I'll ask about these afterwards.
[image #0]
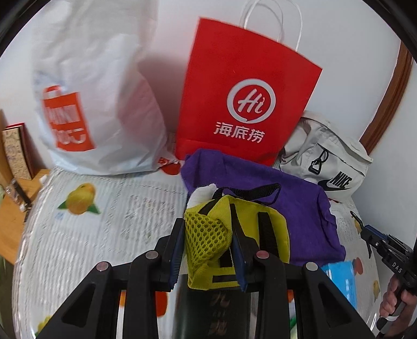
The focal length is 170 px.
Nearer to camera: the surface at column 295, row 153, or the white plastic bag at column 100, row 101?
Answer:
The white plastic bag at column 100, row 101
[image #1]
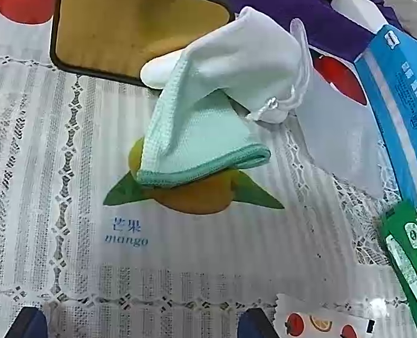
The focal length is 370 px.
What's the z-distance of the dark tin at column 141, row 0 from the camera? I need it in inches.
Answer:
6.0 inches
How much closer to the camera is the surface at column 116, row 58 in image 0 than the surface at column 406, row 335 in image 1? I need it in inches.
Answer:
1.9 inches
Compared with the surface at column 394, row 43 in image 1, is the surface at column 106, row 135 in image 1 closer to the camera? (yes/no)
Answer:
Yes
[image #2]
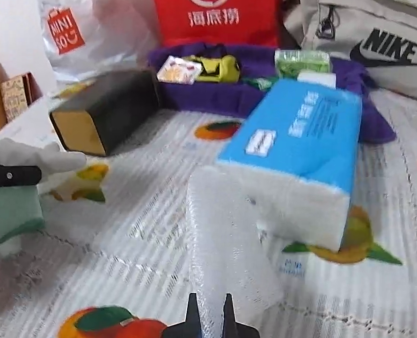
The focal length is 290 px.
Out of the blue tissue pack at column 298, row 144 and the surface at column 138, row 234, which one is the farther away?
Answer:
The surface at column 138, row 234
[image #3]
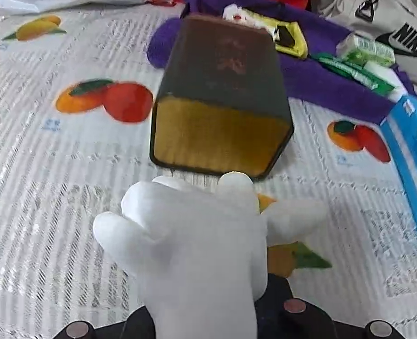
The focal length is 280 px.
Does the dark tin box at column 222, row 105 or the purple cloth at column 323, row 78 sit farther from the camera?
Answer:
The purple cloth
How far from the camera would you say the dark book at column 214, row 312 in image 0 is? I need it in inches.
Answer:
4.7 inches
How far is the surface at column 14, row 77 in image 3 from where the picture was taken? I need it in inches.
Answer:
8.5 inches
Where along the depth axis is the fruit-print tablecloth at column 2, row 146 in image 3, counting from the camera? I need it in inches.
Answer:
6.7 inches
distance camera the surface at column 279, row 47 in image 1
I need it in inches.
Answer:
5.9 inches
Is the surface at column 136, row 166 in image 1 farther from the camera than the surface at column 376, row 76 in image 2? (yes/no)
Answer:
No
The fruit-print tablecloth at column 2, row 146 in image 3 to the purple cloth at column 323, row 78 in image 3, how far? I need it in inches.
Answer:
11.4 inches
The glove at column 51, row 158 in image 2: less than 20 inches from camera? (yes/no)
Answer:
Yes
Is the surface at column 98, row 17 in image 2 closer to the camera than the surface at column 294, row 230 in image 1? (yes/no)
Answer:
No
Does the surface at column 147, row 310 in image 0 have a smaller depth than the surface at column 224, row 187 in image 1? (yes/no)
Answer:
Yes
